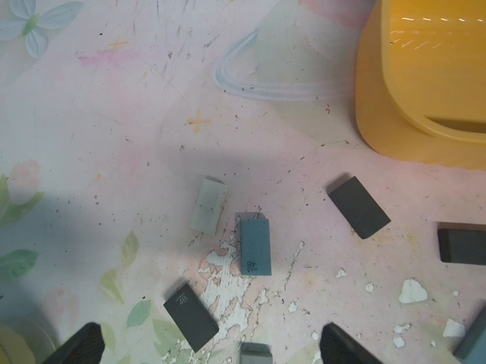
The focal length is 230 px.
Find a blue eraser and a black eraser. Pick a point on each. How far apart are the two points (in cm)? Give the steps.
Blue eraser: at (255, 228), depth ≈ 19.7 cm
Black eraser: at (367, 218), depth ≈ 18.9 cm
Difference in the image plane ≈ 9.1 cm
Depth difference = 19.7 − 18.9 = 0.8 cm
Straight-line distance = √(difference in the image plane² + depth difference²) = √(9.1² + 0.8²) = 9.1 cm
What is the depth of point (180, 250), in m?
0.210
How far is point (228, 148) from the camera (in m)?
0.224
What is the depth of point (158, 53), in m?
0.257
